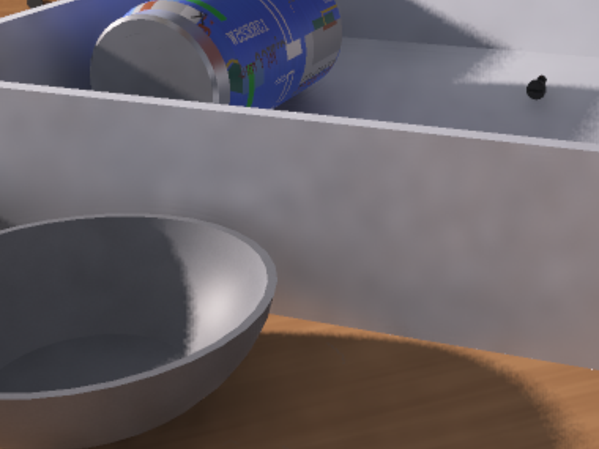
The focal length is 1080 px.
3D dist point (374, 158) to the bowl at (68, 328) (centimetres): 12.0
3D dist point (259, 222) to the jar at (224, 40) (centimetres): 16.3
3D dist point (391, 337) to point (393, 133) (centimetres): 7.4
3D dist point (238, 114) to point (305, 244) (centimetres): 5.1
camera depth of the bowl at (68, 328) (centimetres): 37.9
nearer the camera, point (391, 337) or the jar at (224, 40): point (391, 337)
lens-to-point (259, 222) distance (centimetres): 38.1
